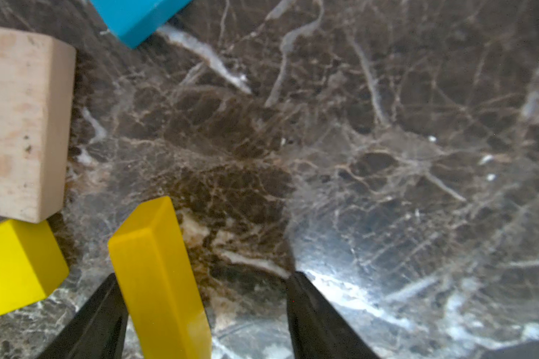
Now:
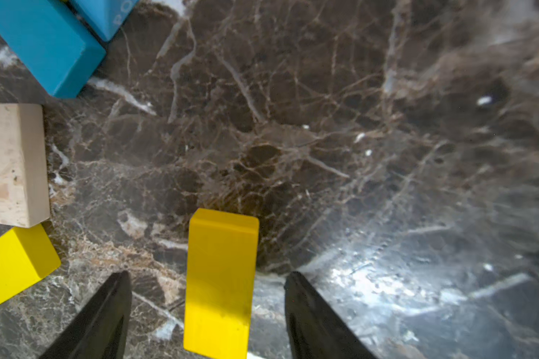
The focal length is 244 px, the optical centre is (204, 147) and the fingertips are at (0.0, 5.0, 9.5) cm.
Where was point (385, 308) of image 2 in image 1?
[468, 341]
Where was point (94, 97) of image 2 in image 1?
[162, 54]
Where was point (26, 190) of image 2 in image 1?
[43, 169]
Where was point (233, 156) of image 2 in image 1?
[341, 160]
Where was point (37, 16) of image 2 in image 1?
out of view
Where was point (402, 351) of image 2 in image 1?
out of view
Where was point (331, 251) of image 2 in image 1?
[428, 279]
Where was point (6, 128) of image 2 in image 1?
[24, 71]
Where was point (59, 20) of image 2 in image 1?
out of view
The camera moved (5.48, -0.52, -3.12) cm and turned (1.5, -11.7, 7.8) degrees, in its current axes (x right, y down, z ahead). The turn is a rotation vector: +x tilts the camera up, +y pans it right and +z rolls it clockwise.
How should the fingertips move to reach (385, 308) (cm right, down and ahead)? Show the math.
Match in image 1: (468, 341)
Lens distortion: small
Corrected for the turn = (468, 341) rotated by (-1.5, 11.7, -7.8) degrees = (658, 364)
Parallax in x = 658 - 385 = 273 px
Pixels from centre = 658 - 204 = 454 px
Depth = (focal length · move right - pixels from centre · move ahead) / parallax = (244 · 5.48 - 454 · (-3.12)) / 273 = (1337.12 - (-1416.48)) / 273 = 2753.6 / 273 = 10.1 cm
Right of the camera ≈ 7.5 cm
Down from the camera ≈ 6.3 cm
From the fingertips = (right, down, depth) - fingertips = (7.5, 6.3, 10.1) - (0.0, 5.0, 9.5) = (7.5, 1.3, 0.6) cm
If I closed now, would that point be between the fingertips? no
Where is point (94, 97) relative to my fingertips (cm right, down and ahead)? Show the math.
Match in image 1: (162, 54)
Lens distortion: small
Corrected for the turn = (162, 54) rotated by (-1.5, 11.7, -7.8) degrees = (201, 66)
Parallax in x = 201 - 94 = 107 px
Pixels from centre = 201 - 204 = -3 px
Depth = (focal length · move right - pixels from centre · move ahead) / parallax = (244 · 5.48 - (-3) · (-3.12)) / 107 = (1337.12 - 9.36) / 107 = 1327.76 / 107 = 12.4 cm
Right of the camera = (x - centre x) · depth / focal length = (94 - 204) · 12.4 / 244 = -5.6 cm
Down from the camera = (y - centre y) · depth / focal length = (97 - 147) · 12.4 / 244 = -2.5 cm
From the fingertips = (right, down, depth) - fingertips = (-5.6, -2.5, 12.4) - (0.0, 5.0, 9.5) = (-5.6, -7.5, 2.9) cm
If I closed now, would that point be between the fingertips? no
